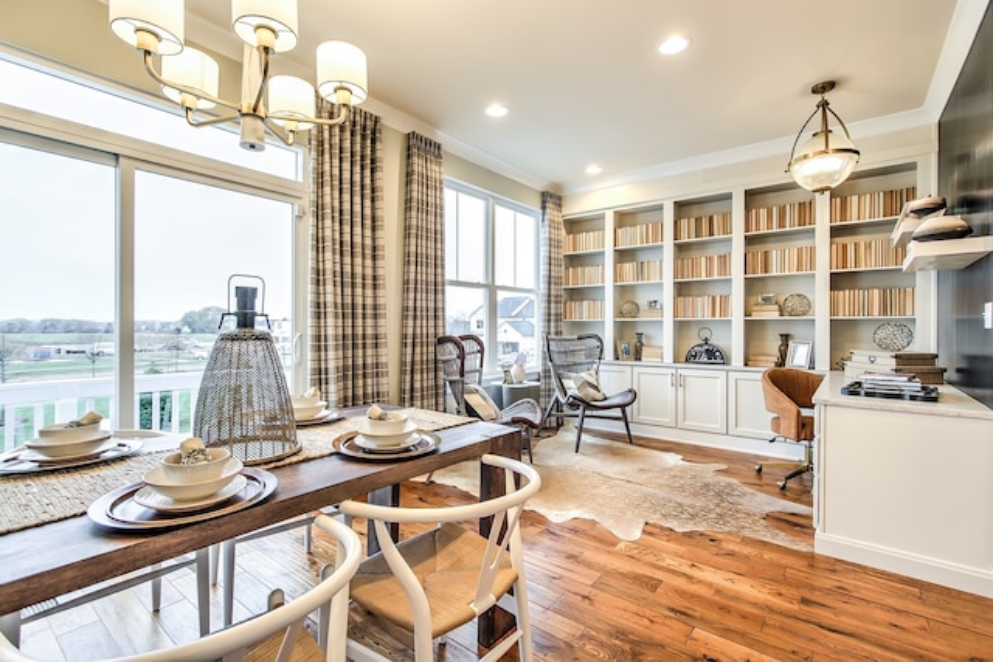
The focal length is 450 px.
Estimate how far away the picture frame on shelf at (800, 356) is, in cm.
409.0
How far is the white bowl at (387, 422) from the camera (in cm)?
141.1
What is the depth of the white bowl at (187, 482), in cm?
97.5
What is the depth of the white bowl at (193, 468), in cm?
99.0
